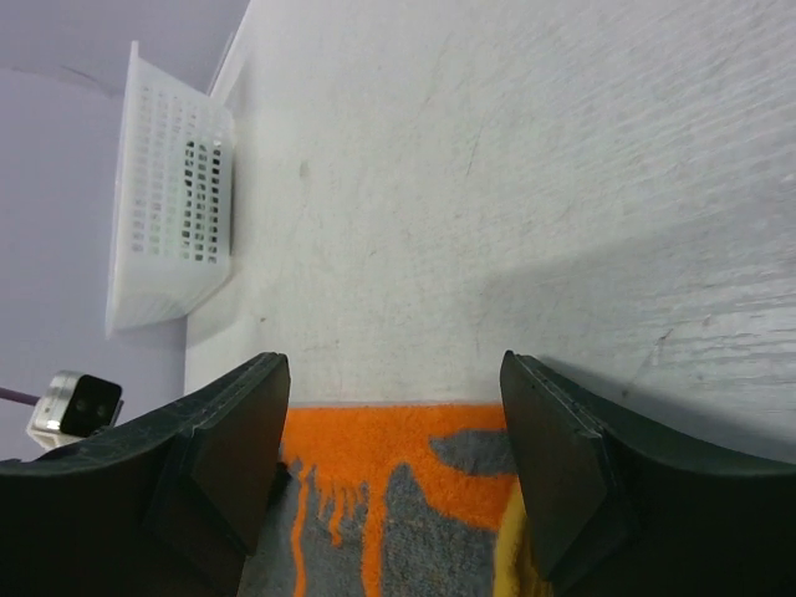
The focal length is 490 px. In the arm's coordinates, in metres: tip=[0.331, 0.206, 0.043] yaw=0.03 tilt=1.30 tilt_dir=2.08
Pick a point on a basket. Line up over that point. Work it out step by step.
Basket: pixel (169, 248)
Going straight down, the gripper lands at: (485, 361)
Error right in the image ≈ -0.356 m
Error up in the image ≈ 0.111 m
Image right, in the arm's axes = (cos(yaw), sin(yaw)) = (cos(0.03), sin(0.03)) = (1.000, 0.030)
Image up, in the arm's axes = (-sin(yaw), cos(yaw)) = (-0.030, 1.000)
Move = error right × image right + error up × image up = -0.356 × (1.000, 0.030) + 0.111 × (-0.030, 1.000) = (-0.359, 0.100) m
Target = tip + move = (0.331, 0.206) + (-0.359, 0.100) = (-0.028, 0.306) m
Length of the move = √((-0.359)² + 0.100²) = 0.373 m
Lined up already (within 0.02 m)? 0.373 ≥ 0.02, so no
